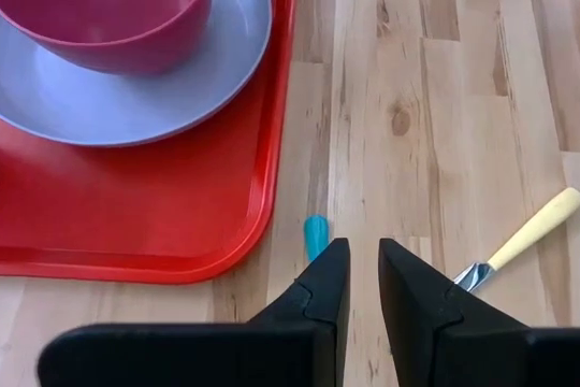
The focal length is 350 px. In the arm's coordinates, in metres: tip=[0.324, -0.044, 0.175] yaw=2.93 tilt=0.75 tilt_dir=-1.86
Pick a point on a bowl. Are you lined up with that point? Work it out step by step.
Bowl: pixel (62, 23)
Going straight down, the gripper lands at: (333, 309)
Gap right in the picture ≈ -0.219 m
Gap up in the picture ≈ 0.208 m
Picture right, in the arm's axes = (cos(yaw), sin(yaw)) = (cos(2.93), sin(2.93)) = (-0.978, 0.210)
Picture up, in the arm's axes = (-sin(yaw), cos(yaw)) = (-0.210, -0.978)
Move = gap right · picture right + gap up · picture up = -0.219 · (-0.978, 0.210) + 0.208 · (-0.210, -0.978) = (0.171, -0.249) m
Goal = tip + move = (0.324, -0.044) + (0.171, -0.249) = (0.495, -0.293) m
Distance to move = √(0.171² + (-0.249)²) = 0.302 m
Lined up (within 0.02 m)? 0.302 ≥ 0.02, so no
